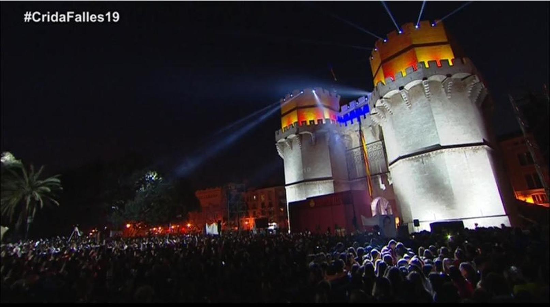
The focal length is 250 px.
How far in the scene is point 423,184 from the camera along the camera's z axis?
65.3 feet

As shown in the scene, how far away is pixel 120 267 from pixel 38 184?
8091mm

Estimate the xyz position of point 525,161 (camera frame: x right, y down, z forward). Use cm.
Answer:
(3491, 107, 3538)

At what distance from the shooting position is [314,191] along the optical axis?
30391 millimetres

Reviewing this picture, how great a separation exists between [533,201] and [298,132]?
33020 millimetres

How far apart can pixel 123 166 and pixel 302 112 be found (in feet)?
96.9

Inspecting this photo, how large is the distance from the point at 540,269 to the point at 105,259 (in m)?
12.4

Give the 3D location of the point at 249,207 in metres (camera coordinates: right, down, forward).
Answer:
(-7.97, 16.63, 78.81)

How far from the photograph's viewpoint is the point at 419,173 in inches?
796

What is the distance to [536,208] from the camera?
24.4m

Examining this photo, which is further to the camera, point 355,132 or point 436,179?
point 355,132

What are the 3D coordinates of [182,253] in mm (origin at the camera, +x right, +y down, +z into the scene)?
(-3862, 4161, 10617)

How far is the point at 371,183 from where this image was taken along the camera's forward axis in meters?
29.3

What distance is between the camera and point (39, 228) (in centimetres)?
2891

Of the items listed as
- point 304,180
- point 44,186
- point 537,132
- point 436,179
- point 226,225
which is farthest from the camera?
point 226,225

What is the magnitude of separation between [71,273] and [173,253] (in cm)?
358

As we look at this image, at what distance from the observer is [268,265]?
654 cm

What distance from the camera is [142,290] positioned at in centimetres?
404

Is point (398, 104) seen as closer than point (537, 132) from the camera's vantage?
No

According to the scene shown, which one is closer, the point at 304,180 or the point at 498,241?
the point at 498,241

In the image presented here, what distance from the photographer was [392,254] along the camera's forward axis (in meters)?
8.80

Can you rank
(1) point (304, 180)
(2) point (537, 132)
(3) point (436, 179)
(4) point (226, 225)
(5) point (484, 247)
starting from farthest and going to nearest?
(4) point (226, 225) > (1) point (304, 180) > (3) point (436, 179) > (5) point (484, 247) > (2) point (537, 132)

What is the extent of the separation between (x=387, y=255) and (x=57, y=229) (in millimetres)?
38581
